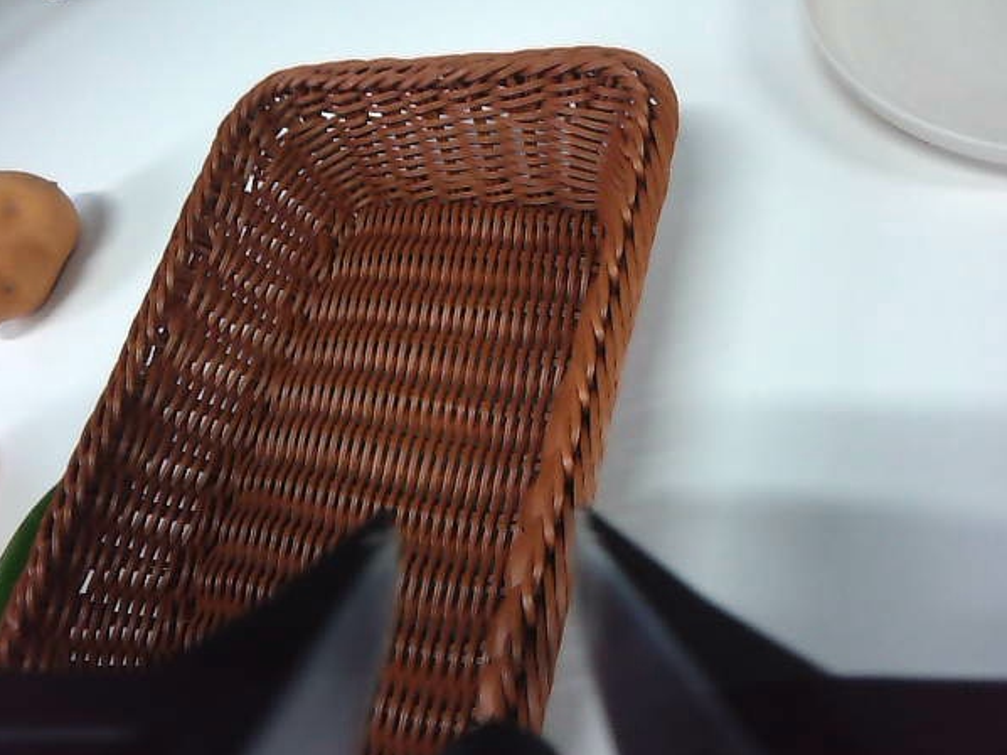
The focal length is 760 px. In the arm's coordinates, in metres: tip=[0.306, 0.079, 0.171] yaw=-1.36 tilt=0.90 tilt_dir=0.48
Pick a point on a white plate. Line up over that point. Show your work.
White plate: at (930, 56)
Spot straight below the gripper: (618, 653)
Gap right in the image ≈ 0.143 m
Gap up in the image ≈ 0.216 m
Image right, in the arm's axes = (cos(yaw), sin(yaw)) = (cos(-1.36), sin(-1.36)) = (0.209, -0.978)
Image up, in the arm's axes = (-sin(yaw), cos(yaw)) = (0.978, 0.209)
Move = gap right × image right + gap up × image up = 0.143 × (0.209, -0.978) + 0.216 × (0.978, 0.209) = (0.241, -0.095) m
Goal = tip + move = (0.306, 0.079) + (0.241, -0.095) = (0.547, -0.016) m
Length of the move = √(0.241² + (-0.095)²) = 0.259 m
Lined up before moving (within 0.02 m)? 0.259 ≥ 0.02, so no
